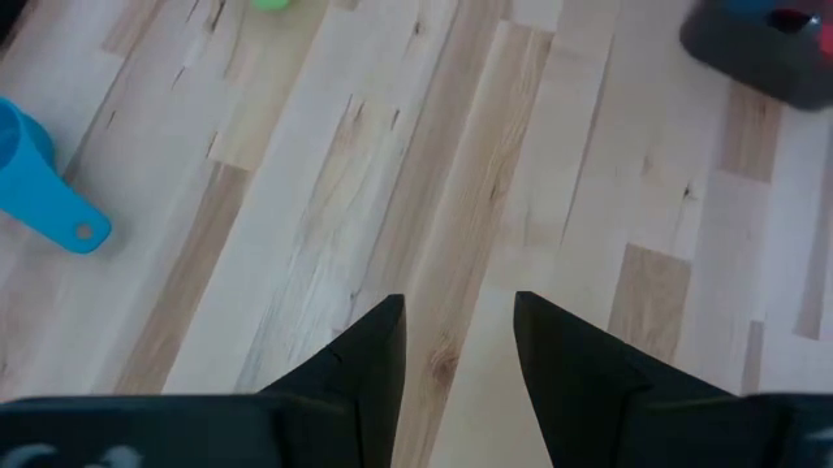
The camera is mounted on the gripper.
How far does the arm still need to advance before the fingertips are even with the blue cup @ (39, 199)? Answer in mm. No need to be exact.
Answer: 156
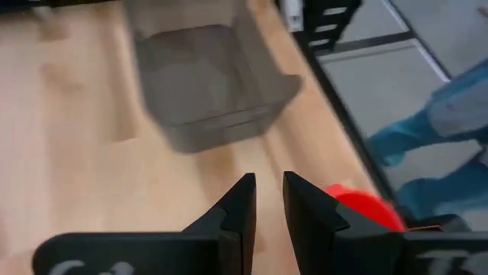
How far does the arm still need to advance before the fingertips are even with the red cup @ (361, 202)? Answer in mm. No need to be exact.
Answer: 86
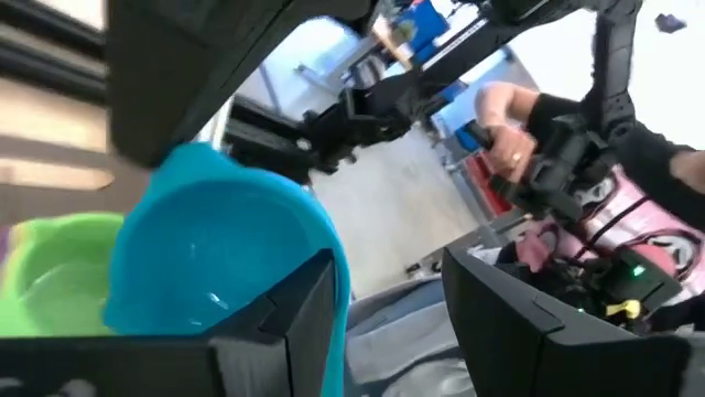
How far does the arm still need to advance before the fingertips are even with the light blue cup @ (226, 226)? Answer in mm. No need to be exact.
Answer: 8
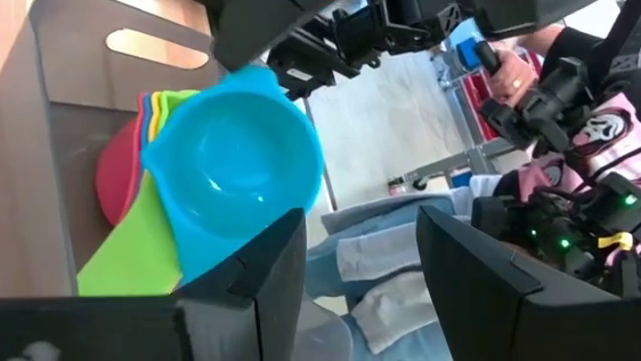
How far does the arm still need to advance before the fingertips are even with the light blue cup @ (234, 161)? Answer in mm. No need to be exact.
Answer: 36
